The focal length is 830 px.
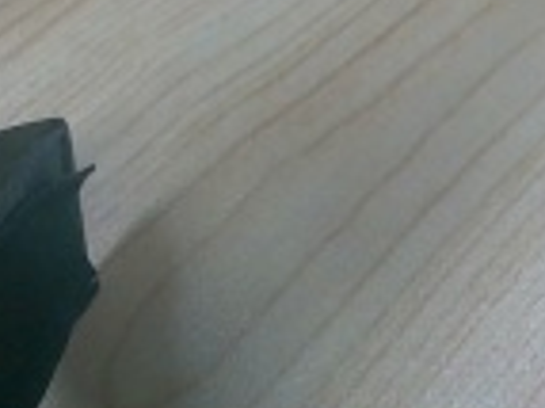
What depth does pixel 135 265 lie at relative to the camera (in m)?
0.107

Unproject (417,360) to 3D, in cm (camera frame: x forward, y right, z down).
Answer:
(9.9, 1.8, 1.9)

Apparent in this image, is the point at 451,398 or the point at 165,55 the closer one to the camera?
the point at 451,398

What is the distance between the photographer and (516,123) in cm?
11.0

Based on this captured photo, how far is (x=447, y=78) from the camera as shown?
0.371ft

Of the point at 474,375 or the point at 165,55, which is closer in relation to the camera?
the point at 474,375

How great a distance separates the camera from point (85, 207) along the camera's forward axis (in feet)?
0.366

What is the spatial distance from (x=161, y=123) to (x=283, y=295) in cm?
3.0

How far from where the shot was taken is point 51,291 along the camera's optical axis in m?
0.090

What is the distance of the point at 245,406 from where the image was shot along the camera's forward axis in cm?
9.9

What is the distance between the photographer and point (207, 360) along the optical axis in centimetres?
10.2

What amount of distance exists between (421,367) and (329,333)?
0.039ft

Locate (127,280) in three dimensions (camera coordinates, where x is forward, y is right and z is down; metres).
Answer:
(0.107, -0.018, 0.010)

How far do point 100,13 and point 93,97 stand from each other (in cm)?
1.4

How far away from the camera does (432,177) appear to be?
10.8 centimetres

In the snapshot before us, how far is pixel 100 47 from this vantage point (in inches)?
4.71

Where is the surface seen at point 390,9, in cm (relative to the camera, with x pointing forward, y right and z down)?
(11.8, 1.7, -2.8)

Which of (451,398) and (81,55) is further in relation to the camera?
(81,55)

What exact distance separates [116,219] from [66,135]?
1.8 centimetres

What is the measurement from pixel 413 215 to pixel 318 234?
1.3 cm
